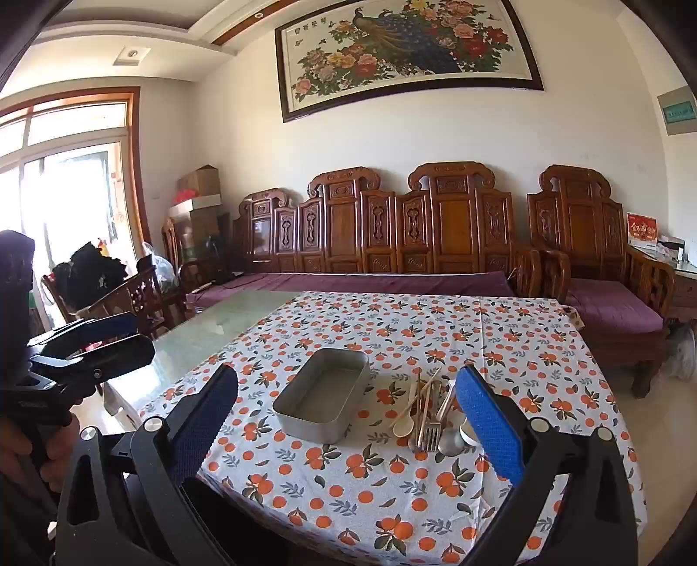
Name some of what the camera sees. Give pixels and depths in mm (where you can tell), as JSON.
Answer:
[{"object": "empty grey metal tray", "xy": [325, 394], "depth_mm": 514}, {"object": "orange-print tablecloth", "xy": [392, 488], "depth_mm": 297}, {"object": "wooden chair", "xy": [131, 301], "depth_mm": 1100}, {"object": "glass-topped table", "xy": [209, 331]}]

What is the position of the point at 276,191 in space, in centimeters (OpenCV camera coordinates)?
(-53.9, -78.2, 189.7)

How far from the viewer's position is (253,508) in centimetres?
29.3

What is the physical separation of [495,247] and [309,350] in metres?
1.208

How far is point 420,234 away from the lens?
1518 mm

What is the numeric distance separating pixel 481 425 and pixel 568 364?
57.5cm

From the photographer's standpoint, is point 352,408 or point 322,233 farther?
point 322,233

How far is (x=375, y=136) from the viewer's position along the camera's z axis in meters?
1.509

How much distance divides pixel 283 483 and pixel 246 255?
2.061 metres

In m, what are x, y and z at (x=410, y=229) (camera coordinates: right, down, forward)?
(0.378, -0.382, 1.540)

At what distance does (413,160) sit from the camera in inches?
58.13

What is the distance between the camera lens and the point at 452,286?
4.166 feet

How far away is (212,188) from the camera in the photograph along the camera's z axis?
2085mm

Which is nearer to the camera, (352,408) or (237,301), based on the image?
(352,408)

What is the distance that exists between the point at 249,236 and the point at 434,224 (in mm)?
1458

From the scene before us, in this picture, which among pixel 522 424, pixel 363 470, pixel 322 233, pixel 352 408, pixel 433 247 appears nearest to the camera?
pixel 522 424

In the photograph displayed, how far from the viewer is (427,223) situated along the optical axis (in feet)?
4.898

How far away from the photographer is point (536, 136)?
1084mm
